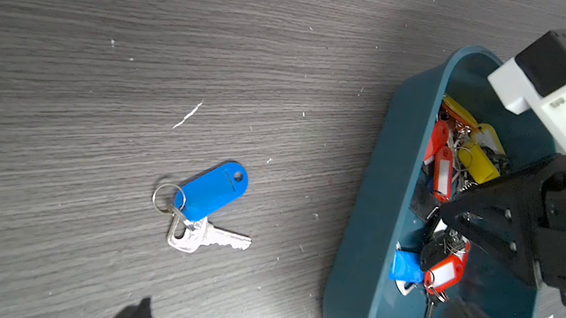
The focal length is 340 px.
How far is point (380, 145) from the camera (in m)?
0.274
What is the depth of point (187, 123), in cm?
21.2
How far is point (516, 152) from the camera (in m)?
0.315
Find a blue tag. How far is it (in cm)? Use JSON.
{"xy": [217, 188], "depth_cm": 21.4}
